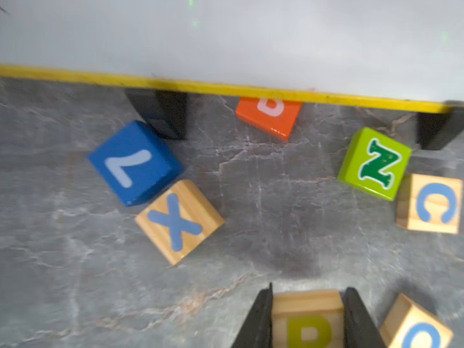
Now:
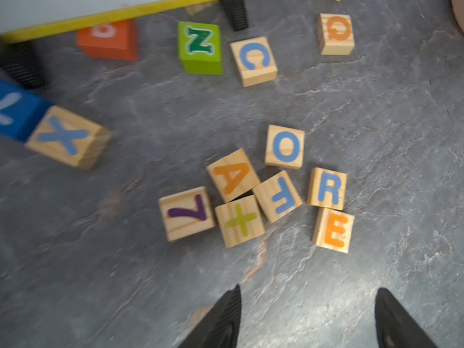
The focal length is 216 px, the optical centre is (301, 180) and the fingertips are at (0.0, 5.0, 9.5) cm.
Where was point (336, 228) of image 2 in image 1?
out of view
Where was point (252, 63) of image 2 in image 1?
[429, 212]
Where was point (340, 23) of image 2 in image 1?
out of view
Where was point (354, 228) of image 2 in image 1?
out of view
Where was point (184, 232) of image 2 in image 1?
out of view
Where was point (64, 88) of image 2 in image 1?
[198, 146]
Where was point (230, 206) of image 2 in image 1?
out of view
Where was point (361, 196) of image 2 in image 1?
out of view
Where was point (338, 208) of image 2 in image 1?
out of view
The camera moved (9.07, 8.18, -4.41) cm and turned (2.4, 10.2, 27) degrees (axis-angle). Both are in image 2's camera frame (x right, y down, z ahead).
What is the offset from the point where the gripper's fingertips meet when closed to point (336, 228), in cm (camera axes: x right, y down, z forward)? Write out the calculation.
Match in image 1: out of view, so can't triangulate
Depth ≈ 17.8 cm
Right of the camera ≈ 2.9 cm
Down from the camera ≈ 3.7 cm
From the fingertips = (right, down, depth) − fingertips = (2.9, 3.7, 17.8) − (0.0, 5.0, 9.5) = (2.9, -1.3, 8.3) cm
Would the fingertips close on that exact spot? no
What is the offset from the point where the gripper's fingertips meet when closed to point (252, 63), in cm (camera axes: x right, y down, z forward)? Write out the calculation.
Match in image 1: (429, 212)
Lens distortion: small
Without the rotation = (429, 212) rotated by (-2.4, -10.2, -27) degrees = (385, 170)
Disparity in x = 385 − 252 = 133 px
Pixels from centre = 385 − 301 = 84 px
Depth = (focal length × move right − pixels from centre × move ahead) ÷ disparity = (216 × 9.07 − 84 × (-4.41)) ÷ 133 = (1959.12 − (-370.44)) ÷ 133 = 2329.56 ÷ 133 = 17.5 cm
Right of the camera ≈ -3.9 cm
Down from the camera ≈ -8.9 cm
From the fingertips = (right, down, depth) − fingertips = (-3.9, -8.9, 17.5) − (0.0, 5.0, 9.5) = (-3.9, -13.9, 8.0) cm
Would the fingertips close on that exact spot? no
